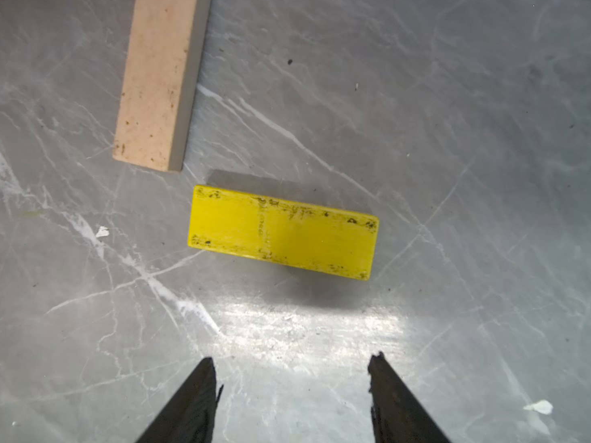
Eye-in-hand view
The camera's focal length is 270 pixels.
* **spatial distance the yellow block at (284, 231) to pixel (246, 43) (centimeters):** 9
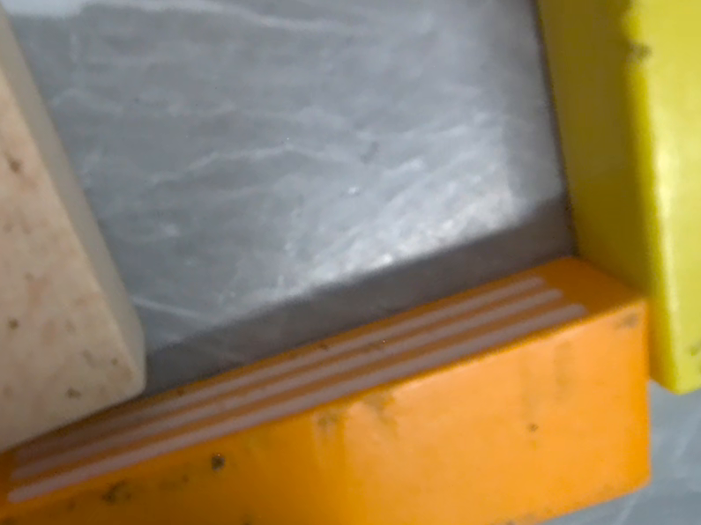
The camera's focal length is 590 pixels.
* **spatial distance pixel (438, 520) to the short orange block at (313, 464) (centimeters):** 2
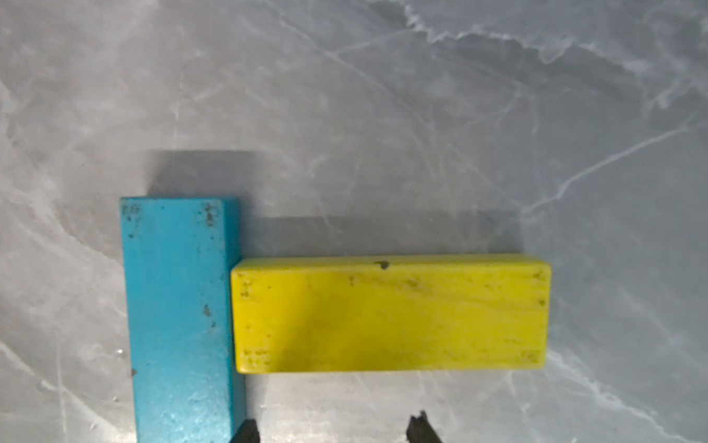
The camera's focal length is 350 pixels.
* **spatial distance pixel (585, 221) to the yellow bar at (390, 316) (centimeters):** 7
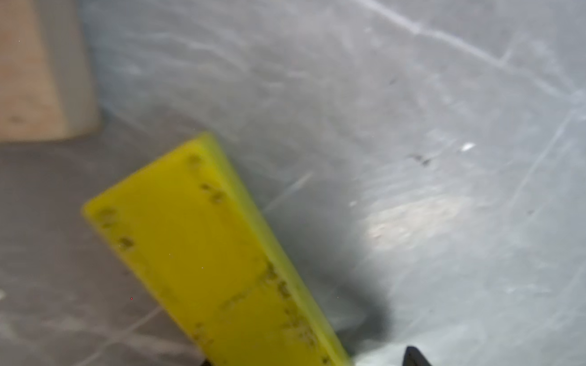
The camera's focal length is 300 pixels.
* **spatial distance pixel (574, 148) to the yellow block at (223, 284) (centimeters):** 11
